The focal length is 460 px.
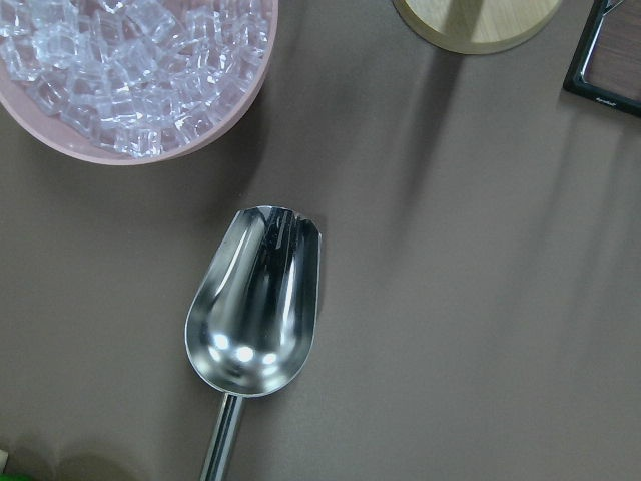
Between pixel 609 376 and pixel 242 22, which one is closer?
pixel 242 22

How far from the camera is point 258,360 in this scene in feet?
1.21

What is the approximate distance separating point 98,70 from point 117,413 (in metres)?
0.28

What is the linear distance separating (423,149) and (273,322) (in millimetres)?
186

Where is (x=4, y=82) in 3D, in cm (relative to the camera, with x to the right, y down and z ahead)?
(-21.0, -10.4, 30.5)

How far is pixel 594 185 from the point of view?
14.97 inches

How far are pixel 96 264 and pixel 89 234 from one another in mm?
26

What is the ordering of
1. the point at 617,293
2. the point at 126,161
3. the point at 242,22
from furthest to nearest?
the point at 617,293
the point at 242,22
the point at 126,161

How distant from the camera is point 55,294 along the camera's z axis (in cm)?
39.9

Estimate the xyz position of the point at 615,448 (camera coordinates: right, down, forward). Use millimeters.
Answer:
(245, 175, 385)

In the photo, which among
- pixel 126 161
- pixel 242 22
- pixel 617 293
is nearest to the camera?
pixel 126 161

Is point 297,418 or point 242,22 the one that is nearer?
point 242,22

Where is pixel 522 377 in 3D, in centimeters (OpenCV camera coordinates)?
(16.7, 11.5, 38.6)

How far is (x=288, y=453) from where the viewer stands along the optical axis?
15.54 inches

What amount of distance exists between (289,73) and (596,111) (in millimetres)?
254

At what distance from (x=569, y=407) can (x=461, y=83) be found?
0.931 ft

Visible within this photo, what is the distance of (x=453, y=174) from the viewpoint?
1.260 ft

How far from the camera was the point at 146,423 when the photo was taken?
1.308 feet

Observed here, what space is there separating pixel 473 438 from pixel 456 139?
25.0cm

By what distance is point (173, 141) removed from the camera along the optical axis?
0.32 meters

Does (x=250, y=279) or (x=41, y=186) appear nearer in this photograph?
(x=250, y=279)

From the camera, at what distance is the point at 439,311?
1.270 feet

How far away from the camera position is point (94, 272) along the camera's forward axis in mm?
397
